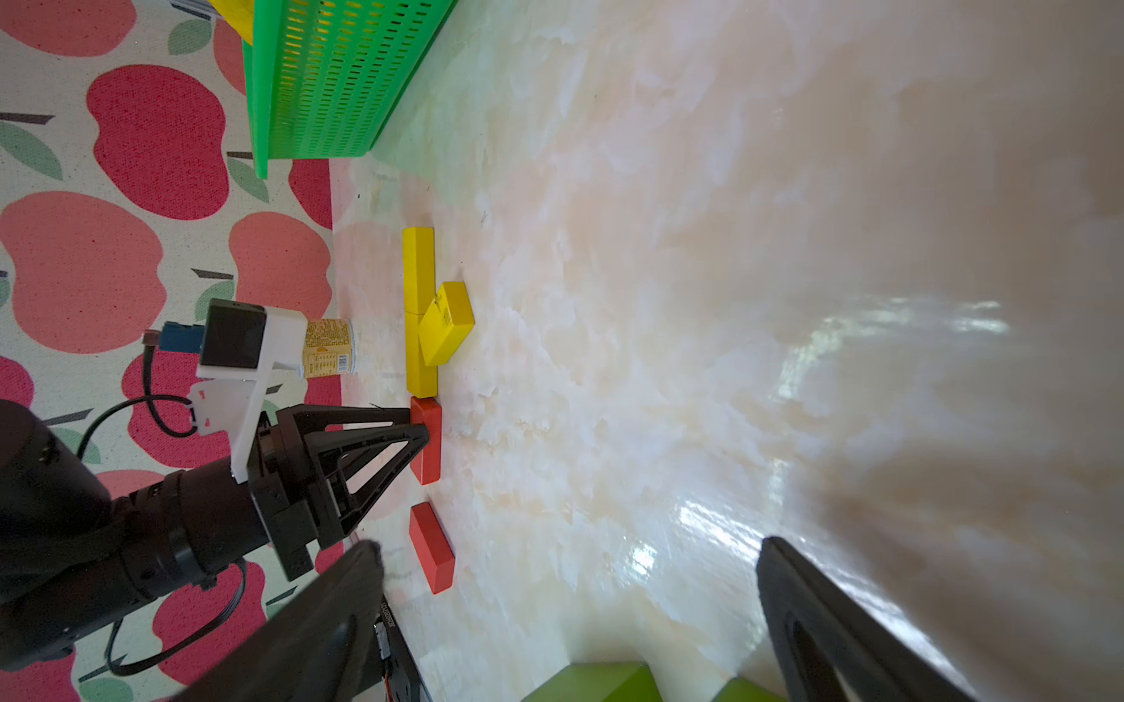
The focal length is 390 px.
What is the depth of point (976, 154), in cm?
7.7
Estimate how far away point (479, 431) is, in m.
0.258
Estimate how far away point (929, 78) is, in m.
0.082
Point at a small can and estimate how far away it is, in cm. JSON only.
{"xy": [329, 348], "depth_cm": 53.2}
